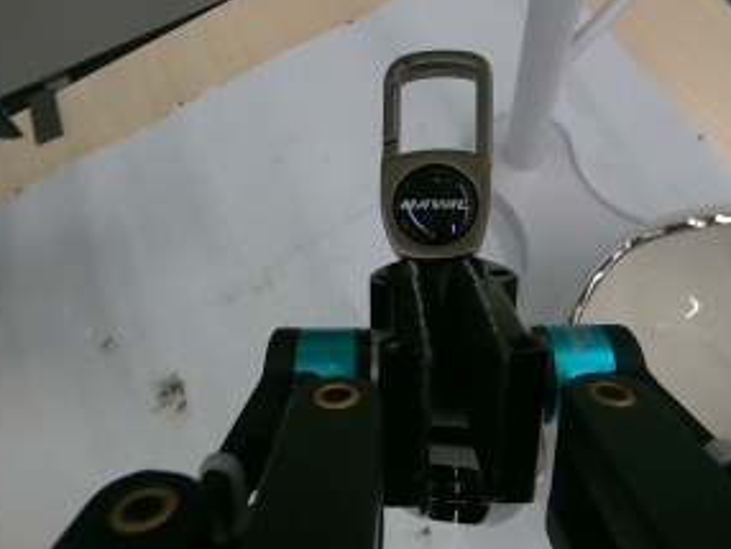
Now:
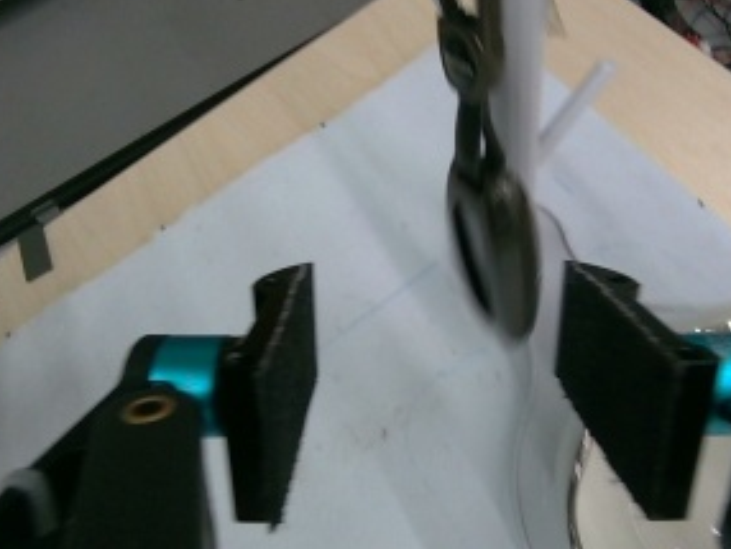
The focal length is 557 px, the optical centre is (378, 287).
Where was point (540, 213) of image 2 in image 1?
[551, 127]
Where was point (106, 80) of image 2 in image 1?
out of view
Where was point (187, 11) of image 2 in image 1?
out of view
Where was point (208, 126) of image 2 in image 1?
[232, 10]
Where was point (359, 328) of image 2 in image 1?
[367, 217]
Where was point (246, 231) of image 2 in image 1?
[265, 115]
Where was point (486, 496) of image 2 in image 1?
hidden
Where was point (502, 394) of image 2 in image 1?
hidden
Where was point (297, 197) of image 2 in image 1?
[319, 89]
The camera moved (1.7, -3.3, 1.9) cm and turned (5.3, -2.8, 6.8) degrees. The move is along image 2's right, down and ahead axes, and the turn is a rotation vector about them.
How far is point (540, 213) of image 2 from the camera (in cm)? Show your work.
In image 1: (551, 127)
Lens distortion: small
Without the rotation = (551, 127) rotated by (-5.3, 2.8, -6.8) degrees = (560, 159)
Shift in y = 159 - 213 = -54 px
Pixels from centre = 159 - 287 = -128 px
Depth = (focal length · move down - pixels from centre · move ahead) / shift = (557 · (-3.3) - (-128) · 1.9) / (-54) = (-1838.1 - (-243.2)) / (-54) = -1594.9 / (-54) = 29.5 cm
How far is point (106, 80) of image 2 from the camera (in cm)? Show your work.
In image 1: out of view, so can't triangulate
Depth by eye ≈ 127.8 cm
